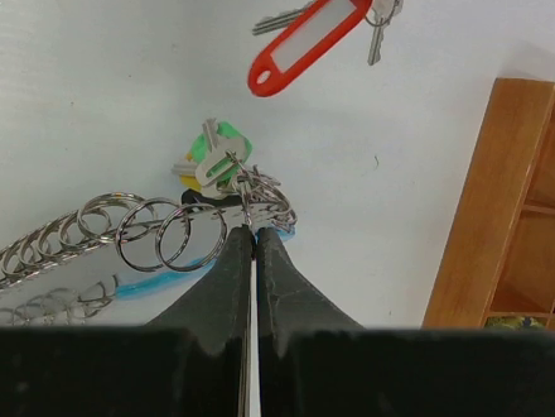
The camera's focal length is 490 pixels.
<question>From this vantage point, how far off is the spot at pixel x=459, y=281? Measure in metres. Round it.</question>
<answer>0.39m</answer>
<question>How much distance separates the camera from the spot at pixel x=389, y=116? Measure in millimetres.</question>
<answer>334mm</answer>
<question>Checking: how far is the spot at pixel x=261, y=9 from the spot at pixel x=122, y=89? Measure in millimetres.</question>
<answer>89mm</answer>
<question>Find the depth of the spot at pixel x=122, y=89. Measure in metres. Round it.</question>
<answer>0.25m</answer>
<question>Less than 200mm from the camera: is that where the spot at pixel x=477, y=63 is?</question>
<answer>no</answer>
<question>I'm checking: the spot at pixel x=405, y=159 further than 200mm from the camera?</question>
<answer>yes</answer>
